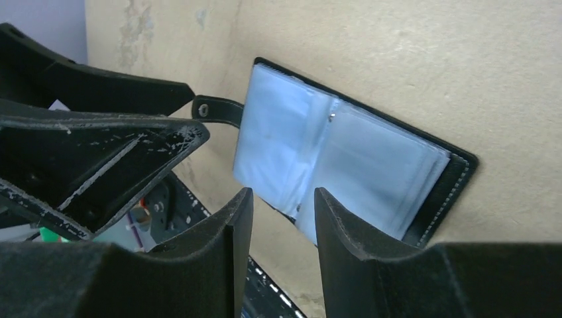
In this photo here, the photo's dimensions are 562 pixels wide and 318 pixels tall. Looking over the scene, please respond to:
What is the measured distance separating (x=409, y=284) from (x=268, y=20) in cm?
20.2

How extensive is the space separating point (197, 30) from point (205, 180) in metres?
0.146

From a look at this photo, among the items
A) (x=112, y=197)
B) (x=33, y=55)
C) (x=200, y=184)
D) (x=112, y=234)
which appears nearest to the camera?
(x=112, y=197)

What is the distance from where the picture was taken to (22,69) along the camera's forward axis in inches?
7.07

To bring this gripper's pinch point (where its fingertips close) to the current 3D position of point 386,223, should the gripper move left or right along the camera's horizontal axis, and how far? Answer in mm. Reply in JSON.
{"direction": "right", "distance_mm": 56}

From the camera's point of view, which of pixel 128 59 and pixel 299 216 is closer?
pixel 299 216

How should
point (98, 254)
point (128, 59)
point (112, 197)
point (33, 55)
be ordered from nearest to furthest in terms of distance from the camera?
1. point (98, 254)
2. point (112, 197)
3. point (33, 55)
4. point (128, 59)

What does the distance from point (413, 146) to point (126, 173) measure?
148mm

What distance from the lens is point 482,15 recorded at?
12.1 centimetres

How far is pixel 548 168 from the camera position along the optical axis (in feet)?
0.378

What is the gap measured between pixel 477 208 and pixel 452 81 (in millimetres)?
61

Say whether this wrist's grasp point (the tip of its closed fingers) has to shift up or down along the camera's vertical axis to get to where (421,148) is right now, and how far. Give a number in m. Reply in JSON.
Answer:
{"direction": "up", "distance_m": 0.023}

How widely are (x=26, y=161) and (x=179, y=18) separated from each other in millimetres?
206

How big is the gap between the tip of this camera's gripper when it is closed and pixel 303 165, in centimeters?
4.7

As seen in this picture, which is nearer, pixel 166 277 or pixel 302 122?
pixel 166 277

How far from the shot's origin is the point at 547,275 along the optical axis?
0.103ft

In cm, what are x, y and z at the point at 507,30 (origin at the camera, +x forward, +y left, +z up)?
(11.6, -9.0, 5.4)

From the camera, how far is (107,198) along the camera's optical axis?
15.1 cm

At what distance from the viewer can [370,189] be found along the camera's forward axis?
0.161m

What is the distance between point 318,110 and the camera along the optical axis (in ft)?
0.584

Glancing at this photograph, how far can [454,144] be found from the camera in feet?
0.448

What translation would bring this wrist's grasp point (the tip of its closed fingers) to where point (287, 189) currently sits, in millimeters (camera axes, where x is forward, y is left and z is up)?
(58, -3, -3)

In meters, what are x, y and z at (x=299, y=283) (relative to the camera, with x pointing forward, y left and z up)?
(0.231, -0.011, -0.096)

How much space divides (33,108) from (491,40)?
202mm

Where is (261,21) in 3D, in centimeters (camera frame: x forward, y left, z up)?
(20.7, 1.8, 10.3)

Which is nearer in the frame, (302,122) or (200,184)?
(302,122)

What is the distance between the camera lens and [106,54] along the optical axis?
1.436 feet
